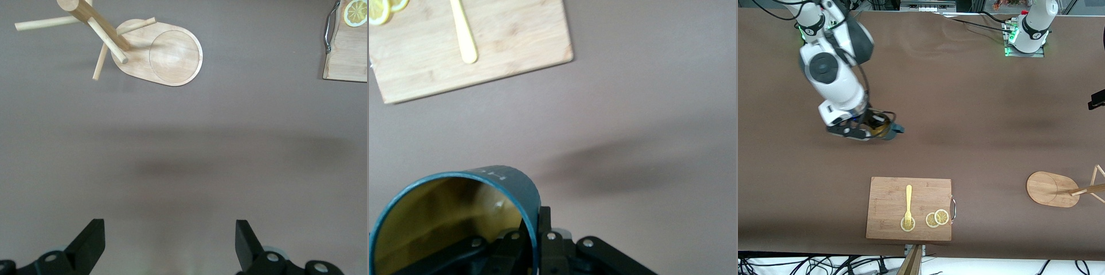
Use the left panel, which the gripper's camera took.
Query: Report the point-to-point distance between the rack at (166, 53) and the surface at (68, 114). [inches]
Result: 11.3
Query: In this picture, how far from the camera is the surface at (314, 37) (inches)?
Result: 21.1
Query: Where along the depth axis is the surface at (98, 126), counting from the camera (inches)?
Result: 22.3
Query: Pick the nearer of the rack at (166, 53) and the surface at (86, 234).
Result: surface at (86, 234)
